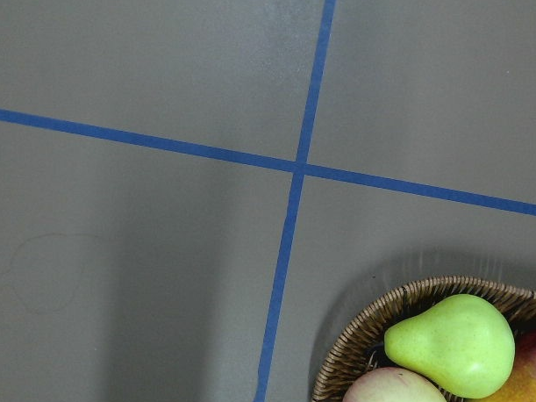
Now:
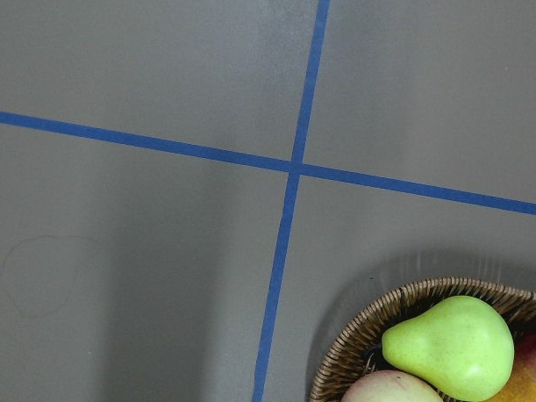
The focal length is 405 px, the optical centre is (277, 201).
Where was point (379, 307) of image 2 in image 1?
[382, 305]
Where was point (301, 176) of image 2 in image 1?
[305, 176]
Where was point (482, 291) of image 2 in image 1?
[483, 290]
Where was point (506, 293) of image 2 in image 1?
[507, 292]
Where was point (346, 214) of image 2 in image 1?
[349, 214]
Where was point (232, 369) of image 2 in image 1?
[237, 365]
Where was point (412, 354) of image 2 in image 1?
[414, 351]
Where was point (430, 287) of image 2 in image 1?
[432, 286]
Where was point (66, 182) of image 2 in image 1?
[74, 180]
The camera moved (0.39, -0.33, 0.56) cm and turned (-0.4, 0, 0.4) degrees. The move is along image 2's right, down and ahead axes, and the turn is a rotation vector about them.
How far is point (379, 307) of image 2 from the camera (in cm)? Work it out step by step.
Same point in image 1: (382, 305)
Lens distortion: small
Corrected for the turn = (382, 305) rotated by (0.4, 0, -0.4) degrees = (383, 301)
Shift in y = 301 - 307 = -6 px, too small to triangulate
Depth by eye ~ 31.0 cm
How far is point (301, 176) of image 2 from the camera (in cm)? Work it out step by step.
Same point in image 1: (305, 176)
Lens distortion: small
Corrected for the turn = (305, 176) rotated by (0.4, 0, -0.4) degrees = (305, 173)
Shift in x = 305 - 301 = 4 px, too small to triangulate
Depth by eye ~ 35.6 cm
